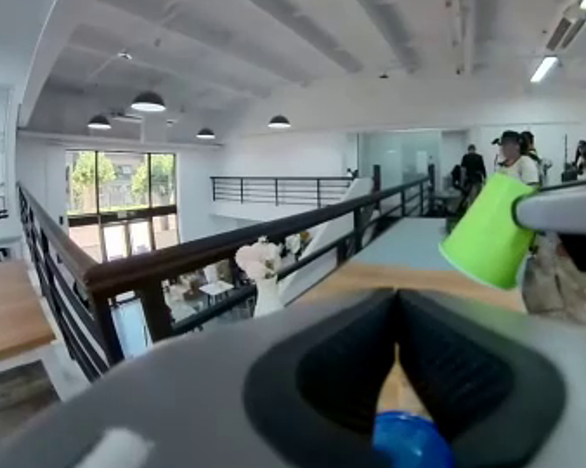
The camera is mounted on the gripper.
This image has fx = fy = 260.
Query: Order point <195, 132> and point <389, 248> by distance to the camera: which is closest?
Result: point <389, 248>
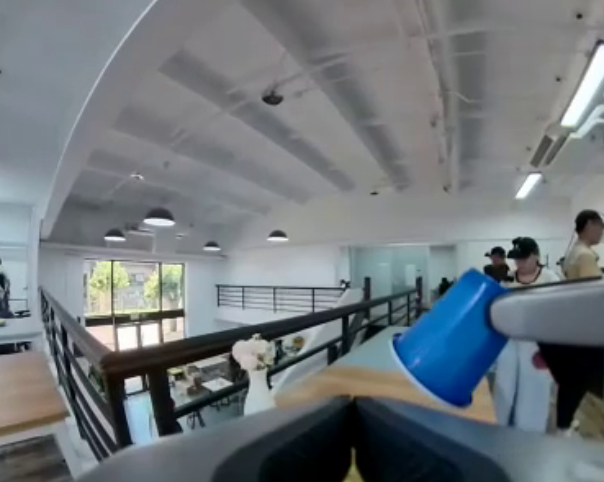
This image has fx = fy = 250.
Query: Order point <485, 90> and point <403, 280> by distance to the camera: which is closest?
Result: point <485, 90>
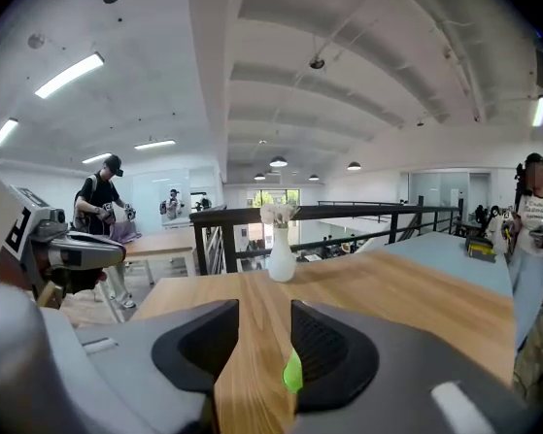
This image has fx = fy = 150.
Query: Order point <326, 139> and point <139, 257> by distance to the camera: which is closest?
Result: point <139, 257>
